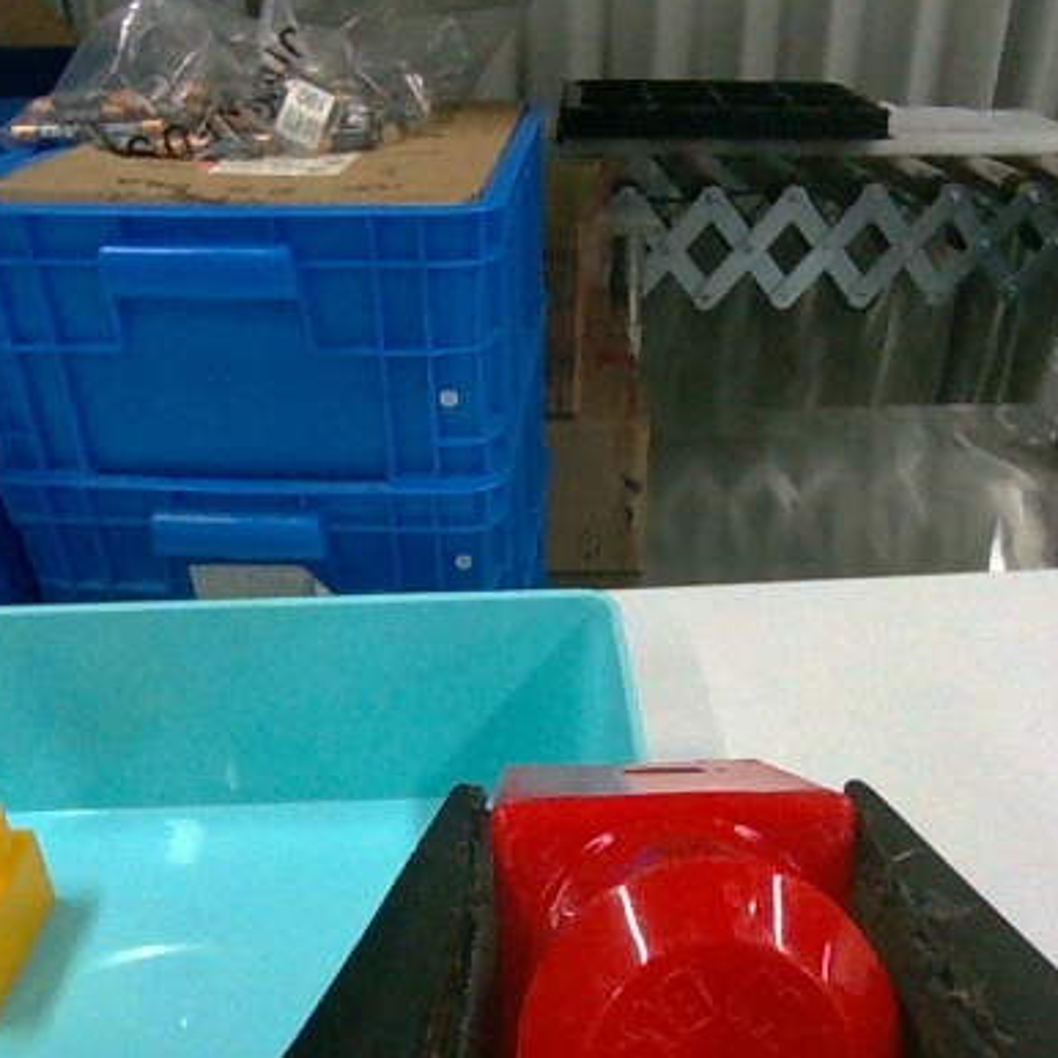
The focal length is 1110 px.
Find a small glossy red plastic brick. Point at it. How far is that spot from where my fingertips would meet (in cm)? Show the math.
Where the fingertips would meet: at (649, 857), depth ≈ 10.1 cm
Small glossy red plastic brick: at (697, 1004), depth ≈ 7.1 cm
Forward = object depth − fingertip depth = 7.1 − 10.1 = -3.0 cm
Right of the fingertips ≈ 0.0 cm
Down from the fingertips ≈ 0.3 cm
Distance = √(forward² + right² + down²) = √((-3.0)² + 0.0² + 0.3²) = 3.0 cm
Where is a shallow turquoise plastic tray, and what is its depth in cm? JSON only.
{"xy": [228, 771], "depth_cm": 46.8}
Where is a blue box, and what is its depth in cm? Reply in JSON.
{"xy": [157, 343], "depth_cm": 61.6}
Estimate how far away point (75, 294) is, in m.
0.604
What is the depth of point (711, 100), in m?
1.634
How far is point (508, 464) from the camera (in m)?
0.669
